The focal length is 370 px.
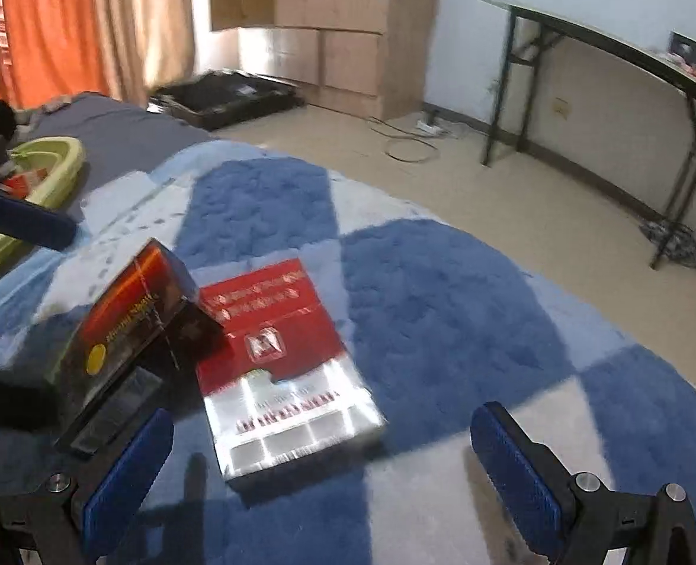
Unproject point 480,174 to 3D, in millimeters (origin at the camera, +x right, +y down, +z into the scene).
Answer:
(625, -514, 1623)

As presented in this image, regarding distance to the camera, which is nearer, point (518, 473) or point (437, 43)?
point (518, 473)

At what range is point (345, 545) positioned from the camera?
123mm

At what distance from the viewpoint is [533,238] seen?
1.306 m

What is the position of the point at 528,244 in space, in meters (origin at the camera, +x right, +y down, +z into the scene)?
(0.674, -0.150, 1.275)

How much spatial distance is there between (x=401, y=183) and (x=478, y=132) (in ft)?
2.920

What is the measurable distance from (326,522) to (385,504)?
0.026 metres

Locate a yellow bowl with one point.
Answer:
(64, 164)

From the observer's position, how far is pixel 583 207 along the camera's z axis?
1.522 m

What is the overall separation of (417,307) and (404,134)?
185.1cm

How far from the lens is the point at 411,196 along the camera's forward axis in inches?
56.31

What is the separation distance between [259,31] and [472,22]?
4.376 ft

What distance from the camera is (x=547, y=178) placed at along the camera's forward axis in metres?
1.686

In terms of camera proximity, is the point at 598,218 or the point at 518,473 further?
the point at 598,218

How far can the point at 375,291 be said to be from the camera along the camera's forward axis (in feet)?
0.758

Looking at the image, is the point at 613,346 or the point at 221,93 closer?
the point at 613,346

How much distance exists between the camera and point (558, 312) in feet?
0.715

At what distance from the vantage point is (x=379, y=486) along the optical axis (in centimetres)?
14.2
